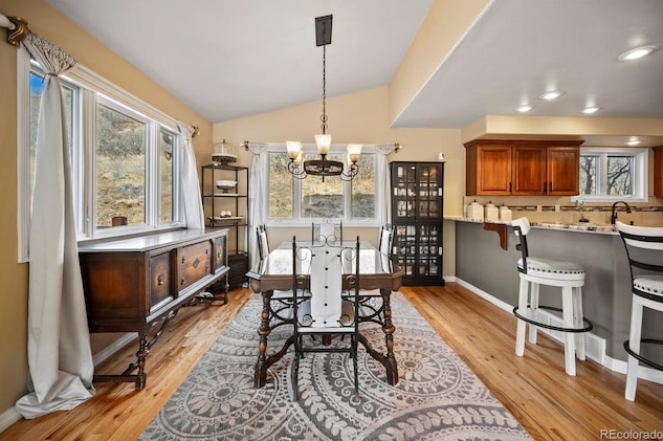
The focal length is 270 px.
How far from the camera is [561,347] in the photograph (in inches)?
91.4

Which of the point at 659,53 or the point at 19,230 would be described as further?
the point at 659,53

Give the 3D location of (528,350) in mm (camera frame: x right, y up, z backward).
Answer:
(1662, -1097, -2293)

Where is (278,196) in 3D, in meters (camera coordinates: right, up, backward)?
(-0.87, 0.39, -4.45)

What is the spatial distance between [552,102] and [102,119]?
4665 mm

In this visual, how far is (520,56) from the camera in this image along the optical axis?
7.27ft

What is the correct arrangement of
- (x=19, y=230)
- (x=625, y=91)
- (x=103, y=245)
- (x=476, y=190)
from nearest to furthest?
(x=19, y=230)
(x=103, y=245)
(x=625, y=91)
(x=476, y=190)

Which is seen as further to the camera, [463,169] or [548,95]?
[463,169]

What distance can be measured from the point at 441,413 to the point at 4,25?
3174 mm

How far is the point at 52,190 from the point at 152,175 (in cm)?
143

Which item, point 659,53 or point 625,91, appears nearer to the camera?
point 659,53

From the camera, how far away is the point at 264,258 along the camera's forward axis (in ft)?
8.56

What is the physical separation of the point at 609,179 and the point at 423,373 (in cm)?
505

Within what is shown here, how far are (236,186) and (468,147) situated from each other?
3740 millimetres

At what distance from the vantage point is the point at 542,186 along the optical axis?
163 inches

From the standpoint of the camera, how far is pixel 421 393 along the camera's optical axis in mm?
1756

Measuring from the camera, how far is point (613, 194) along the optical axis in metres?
4.53

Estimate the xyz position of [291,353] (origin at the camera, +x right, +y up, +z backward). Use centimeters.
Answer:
(-33, -110, -226)

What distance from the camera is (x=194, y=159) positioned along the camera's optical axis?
3445mm

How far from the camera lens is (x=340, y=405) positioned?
165cm

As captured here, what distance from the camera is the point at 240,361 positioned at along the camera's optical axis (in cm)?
214

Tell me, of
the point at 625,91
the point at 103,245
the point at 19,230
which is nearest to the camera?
the point at 19,230

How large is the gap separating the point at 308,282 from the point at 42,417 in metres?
1.66
